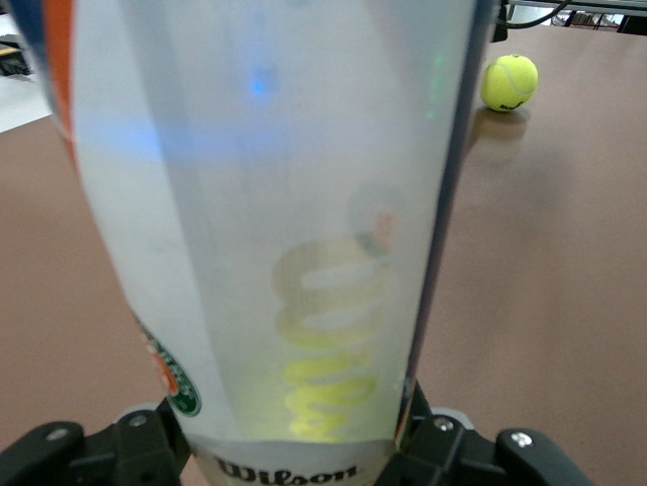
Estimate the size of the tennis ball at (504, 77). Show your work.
Actual size ≈ 6.3 cm
Edges: (493, 61), (524, 103)
Size in the image = √((524 − 493)² + (103 − 61)²) = 52 px
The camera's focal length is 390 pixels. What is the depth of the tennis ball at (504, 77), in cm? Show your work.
Distance = focal length × actual size / size in the image = 390 × 6.3 / 52 = 47.2 cm
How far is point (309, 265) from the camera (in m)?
0.070
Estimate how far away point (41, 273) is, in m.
0.284
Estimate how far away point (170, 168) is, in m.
0.061
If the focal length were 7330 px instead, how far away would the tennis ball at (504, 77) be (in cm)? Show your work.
Distance = focal length × actual size / size in the image = 7330 × 6.3 / 52 = 888.1 cm
